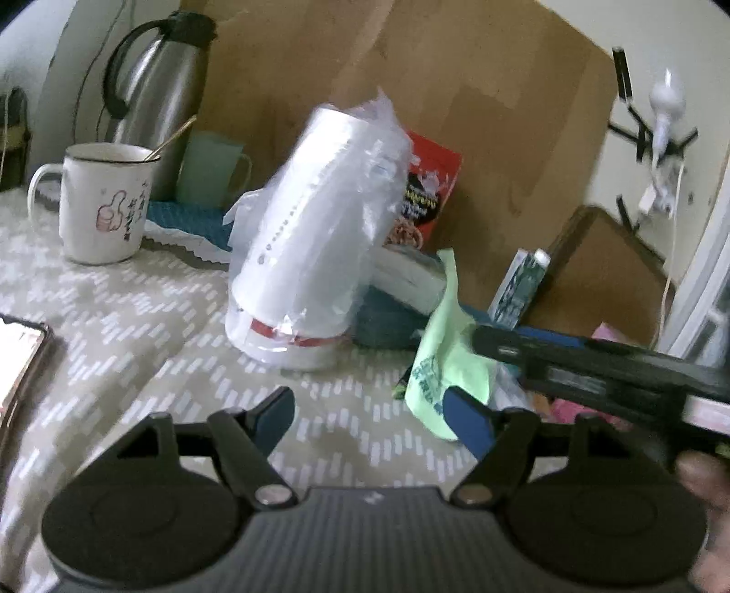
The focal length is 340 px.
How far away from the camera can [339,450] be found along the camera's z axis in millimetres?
164

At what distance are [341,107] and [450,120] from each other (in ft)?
0.53

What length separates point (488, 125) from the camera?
17.38 inches

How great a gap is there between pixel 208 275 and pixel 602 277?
24.24 inches

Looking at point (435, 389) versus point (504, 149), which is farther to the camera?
point (504, 149)

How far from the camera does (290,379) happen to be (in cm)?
19.7

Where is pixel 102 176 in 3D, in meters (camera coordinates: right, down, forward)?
(-0.188, -0.091, 0.166)

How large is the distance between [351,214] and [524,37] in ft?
1.62

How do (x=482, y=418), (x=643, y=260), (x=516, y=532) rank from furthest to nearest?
(x=643, y=260)
(x=482, y=418)
(x=516, y=532)

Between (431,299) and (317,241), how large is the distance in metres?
0.11

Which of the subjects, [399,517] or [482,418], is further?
[482,418]

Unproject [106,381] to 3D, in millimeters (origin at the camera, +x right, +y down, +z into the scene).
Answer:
(-126, 35, 121)

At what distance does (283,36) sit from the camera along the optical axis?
378 mm

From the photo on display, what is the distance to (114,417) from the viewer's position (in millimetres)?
114

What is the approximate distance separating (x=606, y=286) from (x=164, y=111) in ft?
2.48

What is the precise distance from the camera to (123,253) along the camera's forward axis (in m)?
0.21

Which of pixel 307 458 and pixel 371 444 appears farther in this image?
pixel 371 444

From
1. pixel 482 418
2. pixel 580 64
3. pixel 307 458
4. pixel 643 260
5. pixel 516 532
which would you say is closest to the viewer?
pixel 516 532

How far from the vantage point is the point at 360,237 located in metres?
0.19

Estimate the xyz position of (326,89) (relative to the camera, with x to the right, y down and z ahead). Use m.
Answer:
(-0.069, -0.324, 0.424)

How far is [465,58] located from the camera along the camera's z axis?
1.297 feet

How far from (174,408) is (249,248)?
10.1 cm

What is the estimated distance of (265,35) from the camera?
0.37 meters
